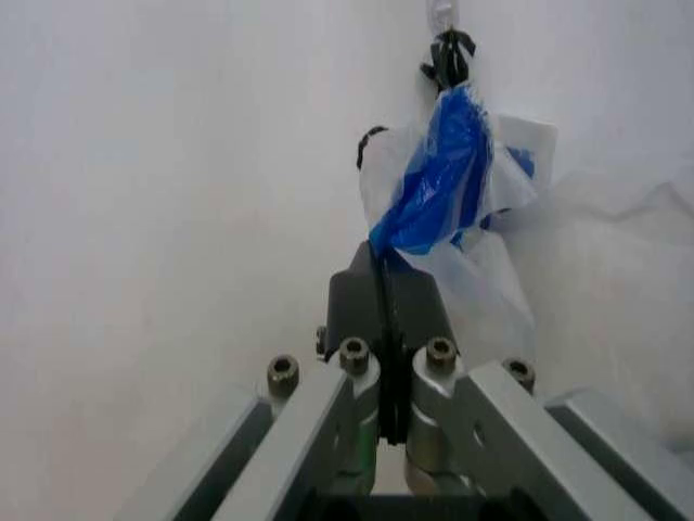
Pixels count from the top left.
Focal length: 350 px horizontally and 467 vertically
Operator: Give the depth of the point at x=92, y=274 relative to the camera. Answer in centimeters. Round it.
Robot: ~47 cm
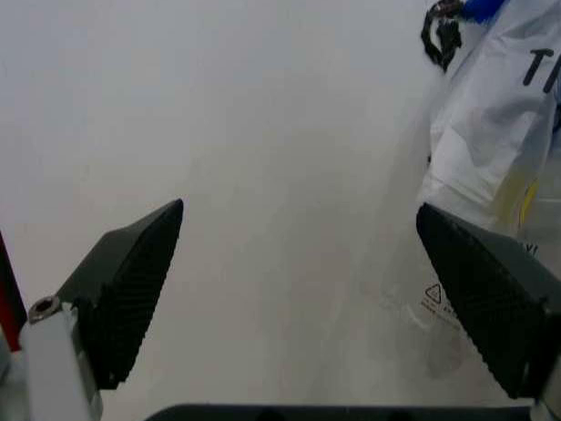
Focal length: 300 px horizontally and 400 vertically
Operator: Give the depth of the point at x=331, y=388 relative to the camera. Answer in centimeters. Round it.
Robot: ~51 cm
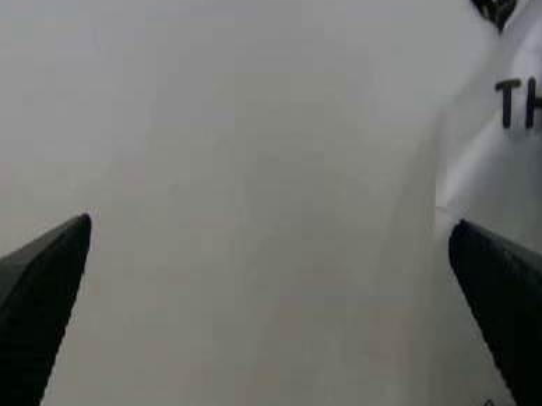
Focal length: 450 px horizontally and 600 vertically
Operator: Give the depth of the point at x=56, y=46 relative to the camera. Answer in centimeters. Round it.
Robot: ~41 cm
